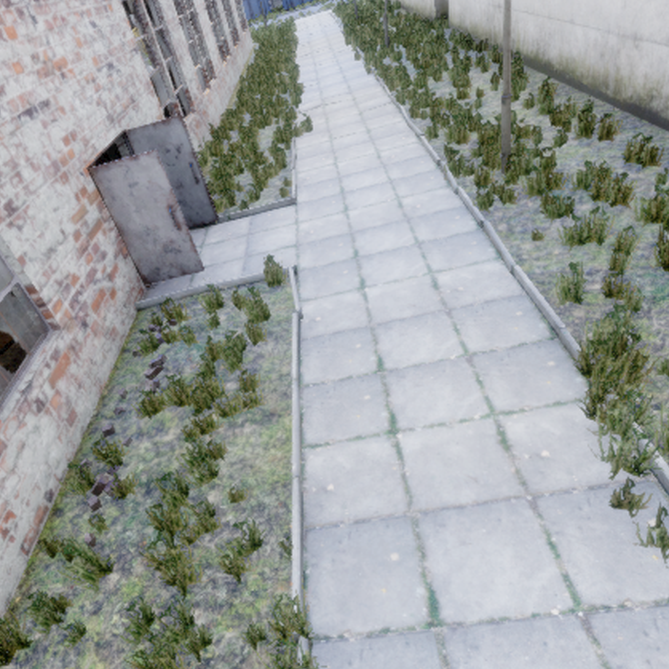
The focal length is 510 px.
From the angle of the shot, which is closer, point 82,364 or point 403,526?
point 403,526

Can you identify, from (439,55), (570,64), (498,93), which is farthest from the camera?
(439,55)

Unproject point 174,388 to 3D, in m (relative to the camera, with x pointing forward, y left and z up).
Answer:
(6.17, 2.00, -0.69)

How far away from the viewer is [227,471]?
5.33 meters

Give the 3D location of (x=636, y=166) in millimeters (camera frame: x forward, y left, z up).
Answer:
(9140, -4895, 2705)

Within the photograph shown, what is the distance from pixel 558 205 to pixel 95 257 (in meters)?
7.19

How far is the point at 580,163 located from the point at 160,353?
7958 mm

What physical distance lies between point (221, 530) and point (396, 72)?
17841 mm

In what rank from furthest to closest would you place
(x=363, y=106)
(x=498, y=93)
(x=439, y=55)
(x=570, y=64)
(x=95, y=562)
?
(x=439, y=55) > (x=363, y=106) > (x=498, y=93) > (x=570, y=64) > (x=95, y=562)

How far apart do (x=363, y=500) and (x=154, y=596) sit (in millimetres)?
2080

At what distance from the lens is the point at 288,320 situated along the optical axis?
752 cm

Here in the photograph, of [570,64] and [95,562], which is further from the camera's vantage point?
[570,64]

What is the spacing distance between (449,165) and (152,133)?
580 centimetres

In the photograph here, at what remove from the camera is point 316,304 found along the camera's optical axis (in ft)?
25.3

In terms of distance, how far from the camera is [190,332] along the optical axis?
7.49 metres

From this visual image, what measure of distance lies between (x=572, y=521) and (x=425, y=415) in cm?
169

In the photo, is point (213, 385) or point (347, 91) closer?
point (213, 385)

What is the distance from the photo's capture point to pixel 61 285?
6.56 m

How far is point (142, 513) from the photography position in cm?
507

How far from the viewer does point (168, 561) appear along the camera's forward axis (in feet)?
13.4

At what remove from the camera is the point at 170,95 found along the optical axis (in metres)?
14.0

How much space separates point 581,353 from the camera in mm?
5158

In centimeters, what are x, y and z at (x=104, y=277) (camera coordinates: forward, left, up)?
(781, 364, 89)
